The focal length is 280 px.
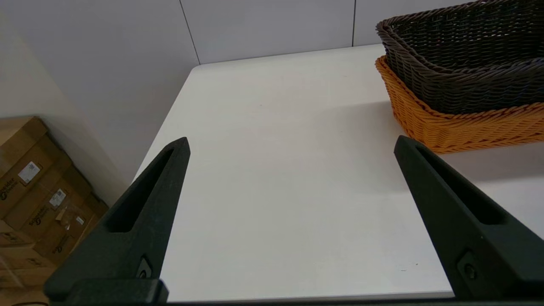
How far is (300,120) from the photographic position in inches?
18.91

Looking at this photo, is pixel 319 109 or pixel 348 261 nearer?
pixel 348 261

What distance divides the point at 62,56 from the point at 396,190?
773 millimetres

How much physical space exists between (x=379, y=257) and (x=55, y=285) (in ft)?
0.970

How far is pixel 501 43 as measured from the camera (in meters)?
0.452

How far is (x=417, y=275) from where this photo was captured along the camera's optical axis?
278 millimetres

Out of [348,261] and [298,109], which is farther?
[298,109]

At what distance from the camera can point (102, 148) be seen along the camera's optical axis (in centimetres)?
84.0

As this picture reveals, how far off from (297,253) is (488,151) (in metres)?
0.316

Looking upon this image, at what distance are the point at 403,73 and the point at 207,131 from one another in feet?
1.059

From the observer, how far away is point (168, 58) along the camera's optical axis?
2.159 ft

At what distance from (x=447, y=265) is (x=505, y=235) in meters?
0.021

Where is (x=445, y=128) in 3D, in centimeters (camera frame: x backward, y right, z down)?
(-33.5, 20.9, -3.5)

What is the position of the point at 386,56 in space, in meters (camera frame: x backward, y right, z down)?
(-0.433, 0.175, -0.159)

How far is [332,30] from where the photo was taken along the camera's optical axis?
637mm

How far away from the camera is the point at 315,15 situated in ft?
2.007

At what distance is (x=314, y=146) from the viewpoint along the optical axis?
43.0 centimetres

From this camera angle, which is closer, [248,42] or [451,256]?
[451,256]

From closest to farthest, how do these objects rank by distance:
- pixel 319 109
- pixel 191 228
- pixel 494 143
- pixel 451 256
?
pixel 451 256
pixel 191 228
pixel 494 143
pixel 319 109

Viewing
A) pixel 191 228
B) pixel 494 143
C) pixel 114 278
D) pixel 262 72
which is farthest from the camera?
pixel 262 72

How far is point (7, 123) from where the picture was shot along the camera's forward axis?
0.750m

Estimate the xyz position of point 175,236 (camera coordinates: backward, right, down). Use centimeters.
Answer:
(-33.6, -12.4, 9.8)

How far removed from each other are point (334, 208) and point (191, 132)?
11.18 inches
